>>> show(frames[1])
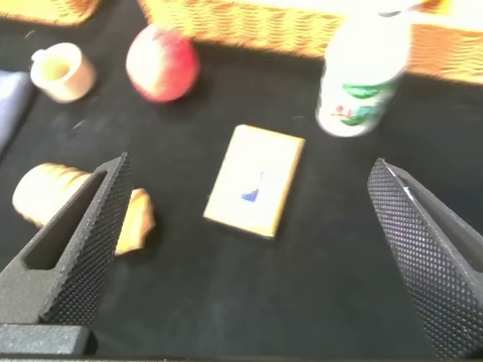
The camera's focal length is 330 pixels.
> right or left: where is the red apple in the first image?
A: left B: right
A
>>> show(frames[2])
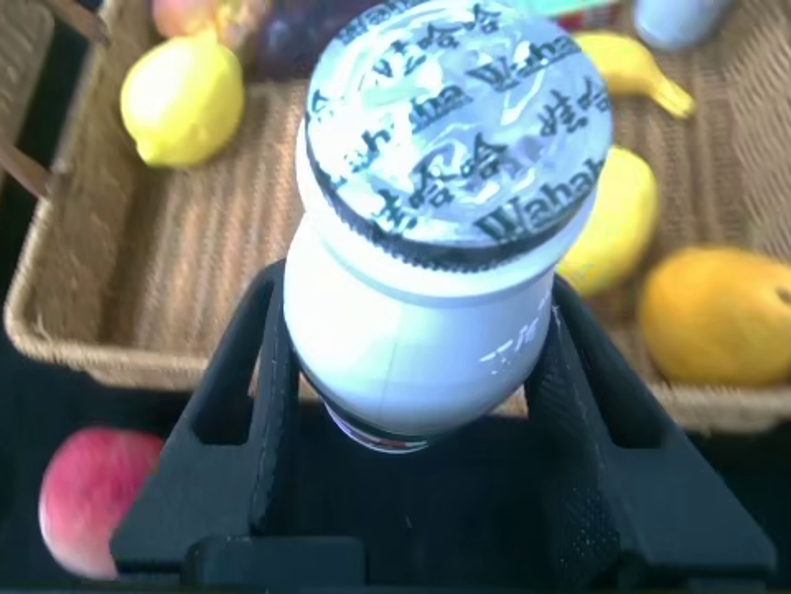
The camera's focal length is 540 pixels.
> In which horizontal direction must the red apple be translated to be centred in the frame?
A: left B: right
B
